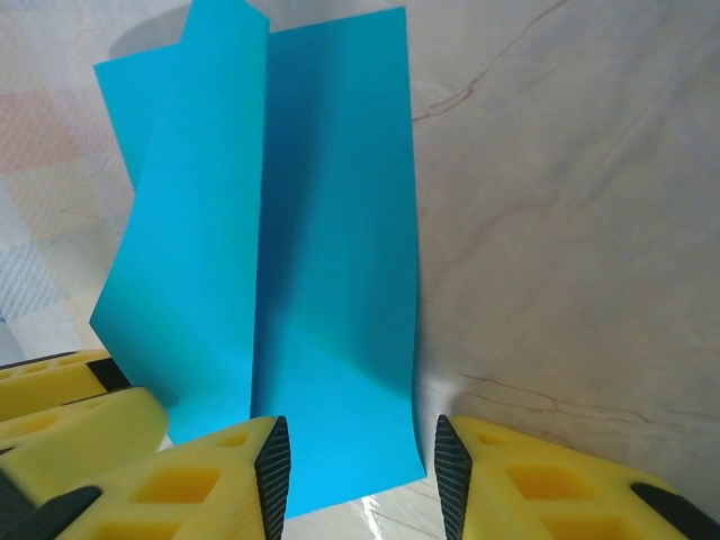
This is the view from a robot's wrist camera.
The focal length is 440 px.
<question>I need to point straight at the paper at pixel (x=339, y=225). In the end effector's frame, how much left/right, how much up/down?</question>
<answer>left by 0.5 centimetres / up by 4.2 centimetres</answer>
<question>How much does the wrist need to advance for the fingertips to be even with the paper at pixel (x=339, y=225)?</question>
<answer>1.6 centimetres</answer>
